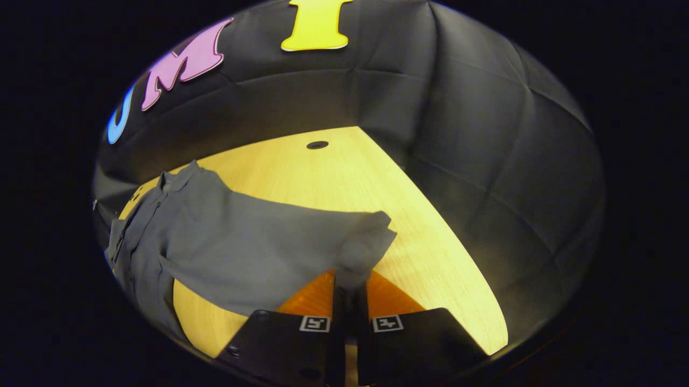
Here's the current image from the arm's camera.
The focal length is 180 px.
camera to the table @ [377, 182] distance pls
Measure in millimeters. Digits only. 255
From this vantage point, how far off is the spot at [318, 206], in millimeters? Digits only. 218
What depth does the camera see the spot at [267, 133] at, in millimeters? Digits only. 483
